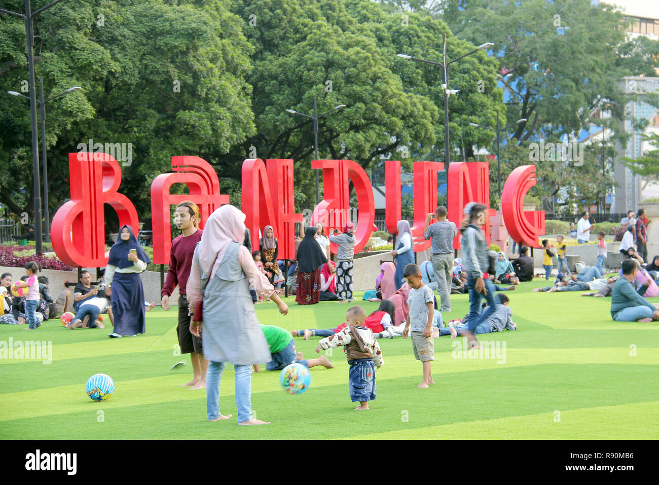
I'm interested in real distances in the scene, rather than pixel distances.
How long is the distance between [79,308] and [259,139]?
26.5m

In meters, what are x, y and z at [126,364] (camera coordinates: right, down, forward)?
(-2.67, 1.60, 10.34)

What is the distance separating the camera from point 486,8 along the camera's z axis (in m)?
52.3

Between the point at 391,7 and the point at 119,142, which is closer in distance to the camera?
the point at 119,142

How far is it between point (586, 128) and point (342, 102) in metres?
21.6

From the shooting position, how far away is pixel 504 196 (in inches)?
942

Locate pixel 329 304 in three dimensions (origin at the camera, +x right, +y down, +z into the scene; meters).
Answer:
(-0.01, 1.42, 17.98)

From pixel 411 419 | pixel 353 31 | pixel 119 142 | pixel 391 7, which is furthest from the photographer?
pixel 391 7

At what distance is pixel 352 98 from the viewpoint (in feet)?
126

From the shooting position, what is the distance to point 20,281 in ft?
53.8

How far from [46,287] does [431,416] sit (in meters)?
12.7

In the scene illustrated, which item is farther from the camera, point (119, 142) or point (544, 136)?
point (544, 136)

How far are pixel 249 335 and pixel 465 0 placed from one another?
169ft

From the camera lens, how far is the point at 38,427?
6.57 m

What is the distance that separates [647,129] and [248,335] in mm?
59183

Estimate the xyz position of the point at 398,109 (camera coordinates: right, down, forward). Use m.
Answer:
(3.42, -6.55, 38.81)

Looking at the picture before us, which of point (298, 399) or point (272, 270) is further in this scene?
point (272, 270)

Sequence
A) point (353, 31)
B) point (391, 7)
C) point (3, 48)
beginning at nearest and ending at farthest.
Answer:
point (3, 48) < point (353, 31) < point (391, 7)

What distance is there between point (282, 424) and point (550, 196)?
48.7 m

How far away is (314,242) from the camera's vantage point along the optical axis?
18.0 m

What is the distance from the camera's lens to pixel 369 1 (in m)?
45.6

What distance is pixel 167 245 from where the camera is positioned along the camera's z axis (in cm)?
1897

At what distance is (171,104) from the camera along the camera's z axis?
110 feet
